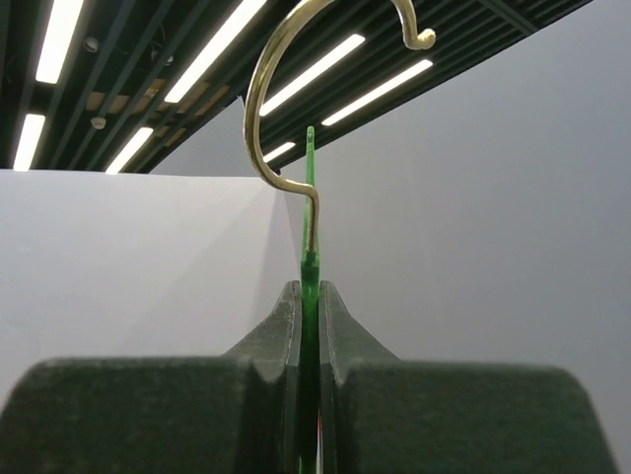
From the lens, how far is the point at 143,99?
8.836 ft

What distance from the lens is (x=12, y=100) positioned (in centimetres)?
247.2

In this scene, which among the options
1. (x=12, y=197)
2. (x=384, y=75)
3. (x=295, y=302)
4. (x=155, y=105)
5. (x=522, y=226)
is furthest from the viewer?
(x=384, y=75)

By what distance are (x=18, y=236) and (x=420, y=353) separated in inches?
30.82

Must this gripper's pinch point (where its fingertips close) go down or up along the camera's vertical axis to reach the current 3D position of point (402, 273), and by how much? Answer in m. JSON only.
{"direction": "down", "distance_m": 0.047}

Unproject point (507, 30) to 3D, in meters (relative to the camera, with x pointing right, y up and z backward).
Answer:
(1.287, 1.418, -2.575)

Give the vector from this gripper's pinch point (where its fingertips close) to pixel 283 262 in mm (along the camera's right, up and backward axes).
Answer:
(-83, -35, -861)

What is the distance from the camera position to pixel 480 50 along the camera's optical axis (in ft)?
8.922

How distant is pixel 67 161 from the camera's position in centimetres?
341.4

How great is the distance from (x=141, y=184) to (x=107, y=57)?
1776mm

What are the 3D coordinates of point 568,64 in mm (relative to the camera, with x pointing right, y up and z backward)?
(375, 262, -569)

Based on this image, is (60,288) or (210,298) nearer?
(60,288)

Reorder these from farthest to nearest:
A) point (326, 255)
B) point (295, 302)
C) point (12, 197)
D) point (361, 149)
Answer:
point (326, 255) → point (361, 149) → point (12, 197) → point (295, 302)

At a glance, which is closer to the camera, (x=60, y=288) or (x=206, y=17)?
(x=60, y=288)

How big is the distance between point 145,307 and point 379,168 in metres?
0.565

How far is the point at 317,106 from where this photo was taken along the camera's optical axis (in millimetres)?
3295

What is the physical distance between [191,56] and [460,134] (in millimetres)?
2091

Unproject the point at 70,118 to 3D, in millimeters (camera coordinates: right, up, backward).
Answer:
(-1739, 873, -2714)

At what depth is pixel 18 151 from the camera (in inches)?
119.53

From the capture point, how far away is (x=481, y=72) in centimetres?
66.3

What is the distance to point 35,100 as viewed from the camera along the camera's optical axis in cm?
246.8

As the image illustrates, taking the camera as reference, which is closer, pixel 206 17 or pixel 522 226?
pixel 522 226

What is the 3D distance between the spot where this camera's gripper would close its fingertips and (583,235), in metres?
0.580

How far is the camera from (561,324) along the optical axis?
599mm

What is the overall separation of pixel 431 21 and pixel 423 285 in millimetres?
2239

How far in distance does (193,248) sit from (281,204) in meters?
0.277

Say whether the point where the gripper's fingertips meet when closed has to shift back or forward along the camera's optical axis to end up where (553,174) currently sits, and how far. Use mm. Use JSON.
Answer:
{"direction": "forward", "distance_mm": 444}
